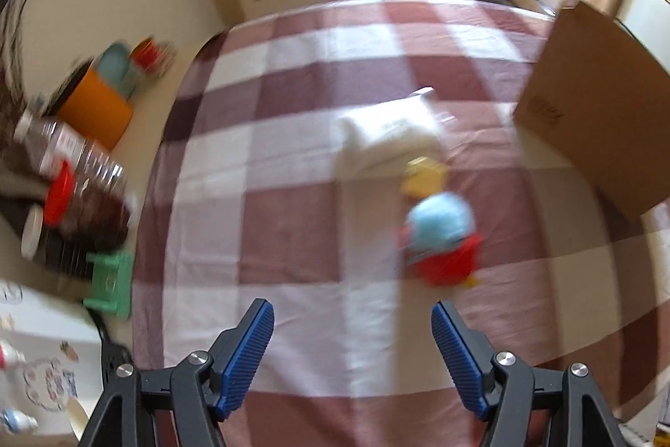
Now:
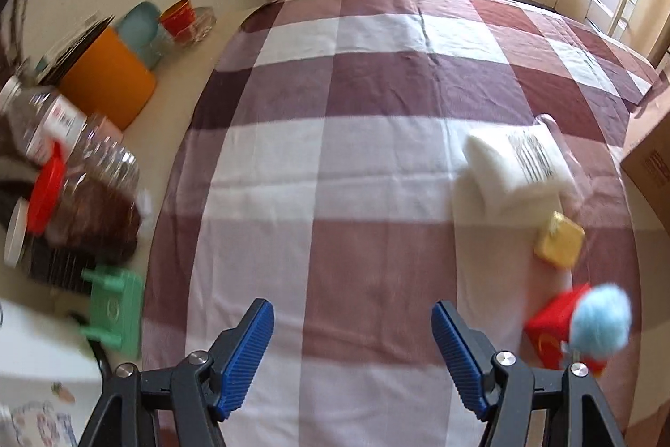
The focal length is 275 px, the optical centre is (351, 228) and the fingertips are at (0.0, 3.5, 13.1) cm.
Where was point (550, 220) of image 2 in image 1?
[408, 166]
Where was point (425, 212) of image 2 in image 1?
[317, 175]
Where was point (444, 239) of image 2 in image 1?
[329, 192]
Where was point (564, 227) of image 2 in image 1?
[419, 169]
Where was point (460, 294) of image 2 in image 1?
[346, 229]
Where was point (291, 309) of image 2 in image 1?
[229, 252]
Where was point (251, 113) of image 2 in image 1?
[203, 127]
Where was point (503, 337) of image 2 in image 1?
[381, 259]
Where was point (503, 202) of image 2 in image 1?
[365, 159]
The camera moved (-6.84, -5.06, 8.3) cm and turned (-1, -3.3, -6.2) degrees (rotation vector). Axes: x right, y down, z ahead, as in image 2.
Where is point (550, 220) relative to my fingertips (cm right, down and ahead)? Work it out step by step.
In image 1: (408, 166)
Lens distortion: too large to triangulate
Estimated depth ≈ 16.2 cm
Right of the camera ≈ 14.5 cm
Down from the camera ≈ -0.6 cm
Offset = (right, down, depth) − fingertips = (14.5, -0.6, 16.2) − (0.0, 3.5, 13.1) = (14.5, -4.1, 3.1) cm
Between the fingers? no
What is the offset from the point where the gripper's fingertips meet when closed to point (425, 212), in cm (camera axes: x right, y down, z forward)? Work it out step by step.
In image 1: (317, 175)
Lens distortion: small
With the camera's turn undone = (317, 175) rotated by (1, 3.3, 6.2) degrees = (339, 168)
Disparity in x = 339 − 425 = -86 px
Pixels from centre = 339 − 351 = -12 px
Depth = (focal length × move right − pixels from centre × move ahead) / disparity = (275 × (-6.84) − (-12) × 8.3) / (-86) = (-1881 − (-99.6)) / (-86) = -1781.4 / (-86) = 20.7 cm
Right of the camera = (x − centre x) × depth / focal length = (425 − 351) × 20.7 / 275 = 5.6 cm
Down from the camera = (y − centre y) × depth / focal length = (212 − 228) × 20.7 / 275 = -1.2 cm
Offset = (right, down, depth) − fingertips = (5.6, -1.2, 20.7) − (0.0, 3.5, 13.1) = (5.6, -4.7, 7.6) cm
Between the fingers? no
